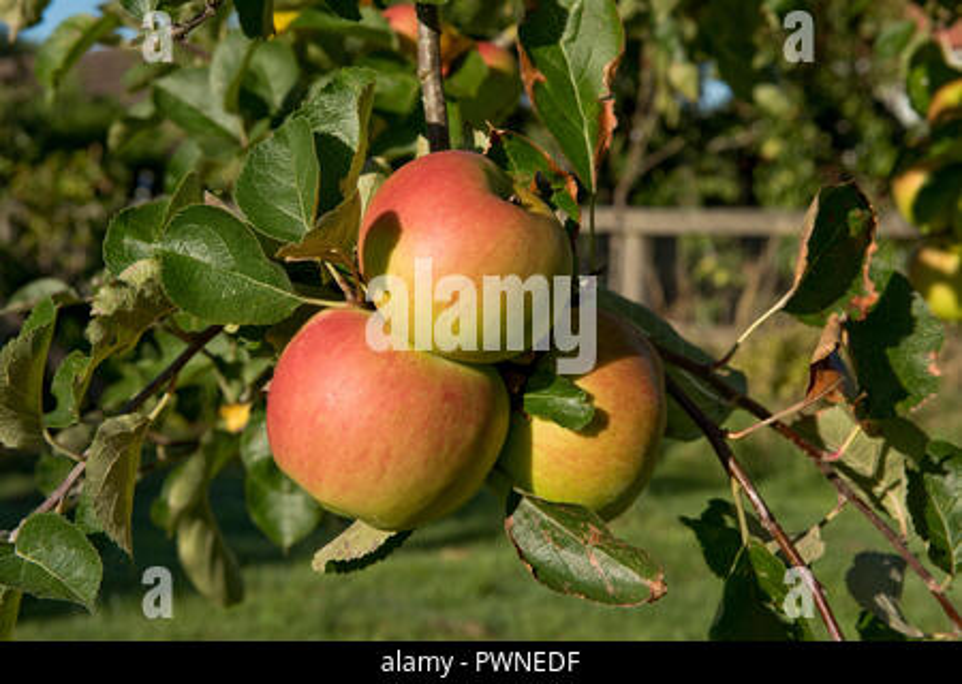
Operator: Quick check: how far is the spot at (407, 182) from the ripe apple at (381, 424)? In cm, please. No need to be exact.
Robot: 7 centimetres
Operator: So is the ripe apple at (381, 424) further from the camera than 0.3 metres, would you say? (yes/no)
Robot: yes
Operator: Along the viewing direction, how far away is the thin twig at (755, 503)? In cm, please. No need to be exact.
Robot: Looks like 56 centimetres.
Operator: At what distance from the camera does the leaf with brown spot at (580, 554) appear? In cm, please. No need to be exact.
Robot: That's 54 centimetres.
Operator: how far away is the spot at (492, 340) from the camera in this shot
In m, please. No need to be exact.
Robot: Maybe 0.52 metres.
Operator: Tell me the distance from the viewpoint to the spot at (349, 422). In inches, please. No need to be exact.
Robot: About 20 inches from the camera.
